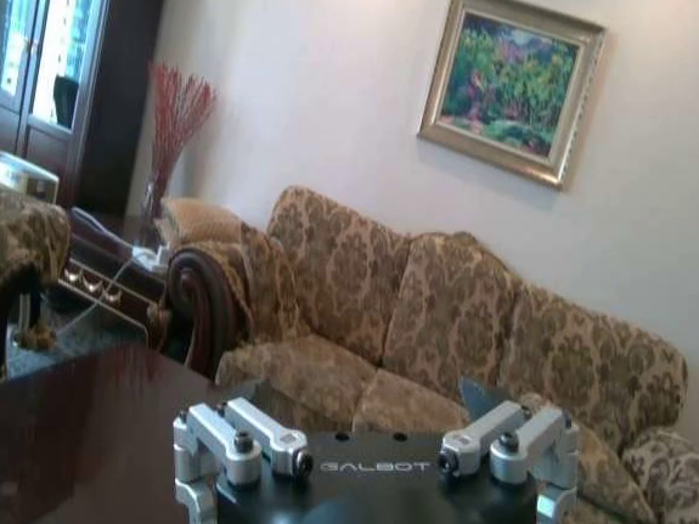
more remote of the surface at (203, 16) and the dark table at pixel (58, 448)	the surface at (203, 16)
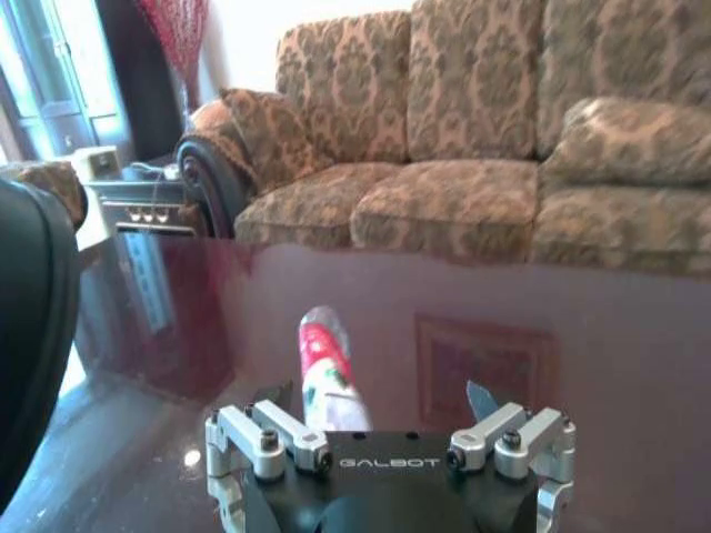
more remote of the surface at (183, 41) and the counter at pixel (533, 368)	the surface at (183, 41)
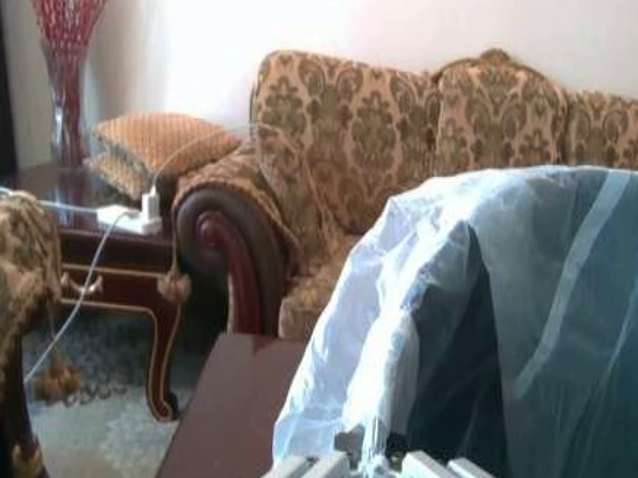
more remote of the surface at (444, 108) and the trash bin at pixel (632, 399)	the surface at (444, 108)
